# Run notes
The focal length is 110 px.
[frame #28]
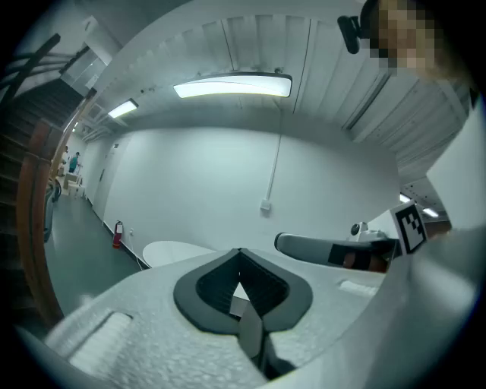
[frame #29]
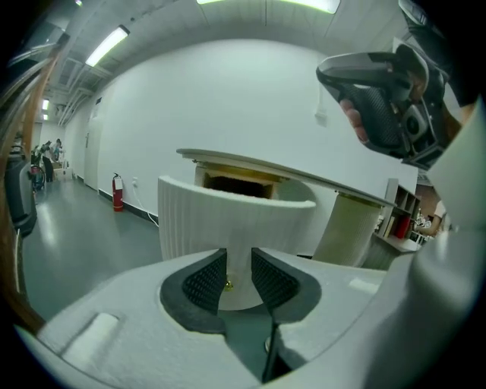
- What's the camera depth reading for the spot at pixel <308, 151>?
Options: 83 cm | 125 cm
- 83 cm
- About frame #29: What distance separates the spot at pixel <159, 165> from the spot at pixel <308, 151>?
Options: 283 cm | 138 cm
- 138 cm
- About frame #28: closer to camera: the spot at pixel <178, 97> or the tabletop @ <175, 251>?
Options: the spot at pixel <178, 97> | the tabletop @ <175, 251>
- the tabletop @ <175, 251>
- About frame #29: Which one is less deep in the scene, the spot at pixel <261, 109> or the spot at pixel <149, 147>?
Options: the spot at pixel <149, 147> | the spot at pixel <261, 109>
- the spot at pixel <261, 109>
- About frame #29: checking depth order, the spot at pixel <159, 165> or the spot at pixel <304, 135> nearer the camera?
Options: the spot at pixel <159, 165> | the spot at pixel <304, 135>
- the spot at pixel <304, 135>
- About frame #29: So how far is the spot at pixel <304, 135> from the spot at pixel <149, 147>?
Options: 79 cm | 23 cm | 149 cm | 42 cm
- 149 cm
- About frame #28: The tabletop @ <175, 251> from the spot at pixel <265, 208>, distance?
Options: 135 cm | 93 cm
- 93 cm
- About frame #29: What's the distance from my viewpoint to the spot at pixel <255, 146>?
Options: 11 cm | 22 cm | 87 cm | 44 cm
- 87 cm
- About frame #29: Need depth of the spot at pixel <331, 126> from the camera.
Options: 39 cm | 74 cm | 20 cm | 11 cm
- 74 cm
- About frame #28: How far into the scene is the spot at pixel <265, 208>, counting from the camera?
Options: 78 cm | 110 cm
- 110 cm
